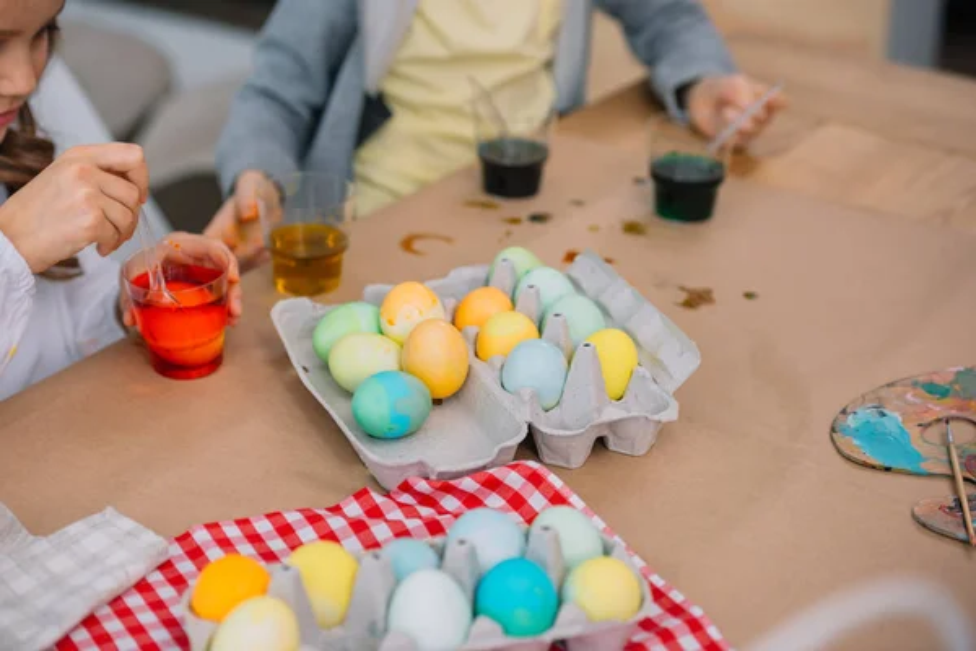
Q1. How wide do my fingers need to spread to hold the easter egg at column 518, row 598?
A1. about 4.5 cm

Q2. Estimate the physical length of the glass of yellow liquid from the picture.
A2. about 9.7 cm

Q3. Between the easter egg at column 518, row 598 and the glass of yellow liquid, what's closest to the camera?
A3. the easter egg

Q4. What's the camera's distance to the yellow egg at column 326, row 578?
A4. about 86.0 cm

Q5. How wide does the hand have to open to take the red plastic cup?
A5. about 6.4 cm

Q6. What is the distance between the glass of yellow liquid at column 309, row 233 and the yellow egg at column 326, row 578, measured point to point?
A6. about 42.7 cm

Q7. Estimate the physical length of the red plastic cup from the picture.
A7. about 9.7 cm

